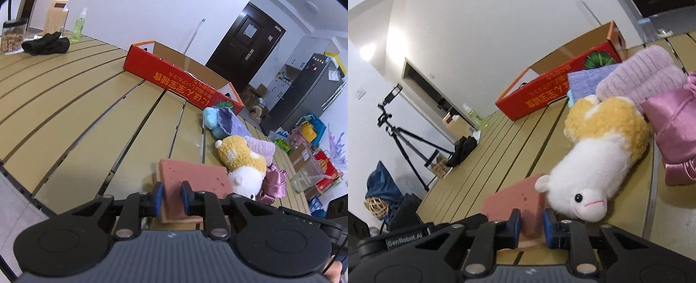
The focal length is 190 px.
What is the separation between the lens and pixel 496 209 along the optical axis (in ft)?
0.562

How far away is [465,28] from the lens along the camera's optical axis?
1805 mm

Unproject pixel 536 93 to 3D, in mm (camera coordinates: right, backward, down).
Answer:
(31, -409, -106)

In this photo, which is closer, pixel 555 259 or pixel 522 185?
pixel 555 259

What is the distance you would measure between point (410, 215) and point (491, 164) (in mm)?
830

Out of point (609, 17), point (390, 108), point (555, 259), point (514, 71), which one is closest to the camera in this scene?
point (555, 259)

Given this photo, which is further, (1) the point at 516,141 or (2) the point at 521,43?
(2) the point at 521,43

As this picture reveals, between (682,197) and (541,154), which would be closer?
(682,197)

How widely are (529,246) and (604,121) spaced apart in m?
0.116

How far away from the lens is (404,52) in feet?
8.602

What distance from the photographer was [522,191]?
0.162 metres

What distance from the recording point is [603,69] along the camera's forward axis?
8.54 inches

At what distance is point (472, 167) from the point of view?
494 millimetres

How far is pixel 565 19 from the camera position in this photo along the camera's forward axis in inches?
51.33

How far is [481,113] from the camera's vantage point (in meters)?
2.976

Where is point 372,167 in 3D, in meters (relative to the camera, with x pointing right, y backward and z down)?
(-1.131, -1.085, 0.146)

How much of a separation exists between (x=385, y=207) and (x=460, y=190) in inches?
37.36

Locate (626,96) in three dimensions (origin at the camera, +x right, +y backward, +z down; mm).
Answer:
(94, -151, -44)

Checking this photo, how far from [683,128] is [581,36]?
1.590 ft

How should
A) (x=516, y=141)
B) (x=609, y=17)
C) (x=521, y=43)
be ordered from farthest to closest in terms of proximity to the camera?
(x=521, y=43)
(x=609, y=17)
(x=516, y=141)

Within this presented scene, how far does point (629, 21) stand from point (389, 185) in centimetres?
203.3

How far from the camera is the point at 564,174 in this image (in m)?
0.143
